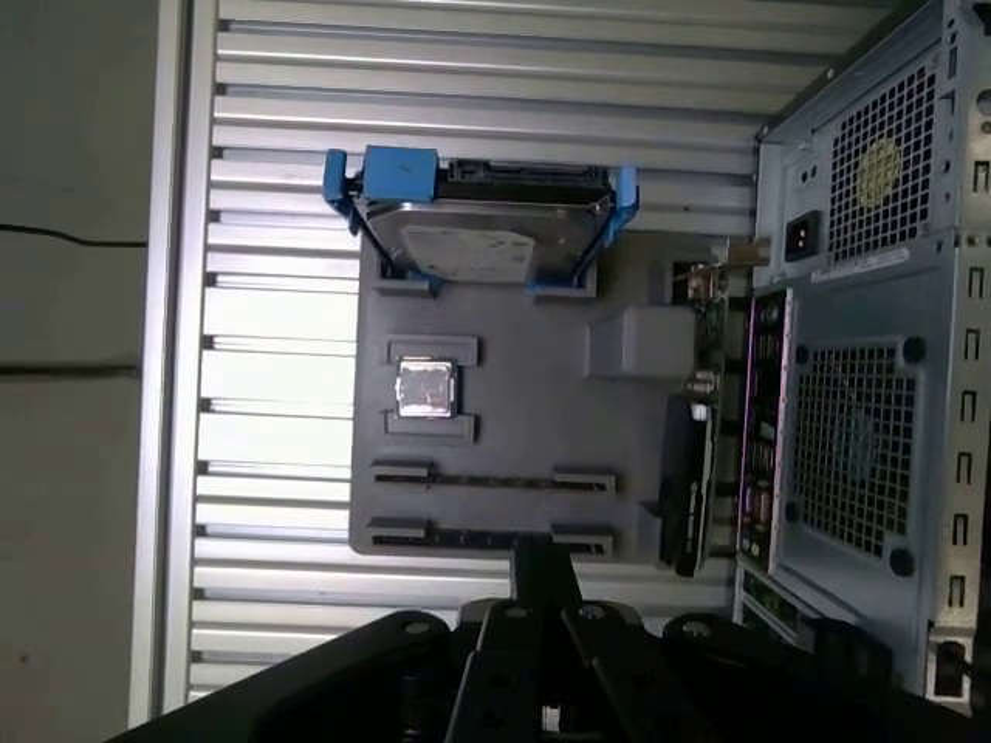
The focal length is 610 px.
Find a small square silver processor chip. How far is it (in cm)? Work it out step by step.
Location: (425, 380)
Edge pixels: (395, 387), (454, 387)
Size in pixels = 454 − 395 = 59 px
Real size ≈ 3.5 cm
Depth = focal length × real size / size in pixels = 610 × 3.5 / 59 = 36.2 cm
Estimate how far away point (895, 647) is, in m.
0.235
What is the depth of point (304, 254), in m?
0.380
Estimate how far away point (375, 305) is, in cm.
37.4
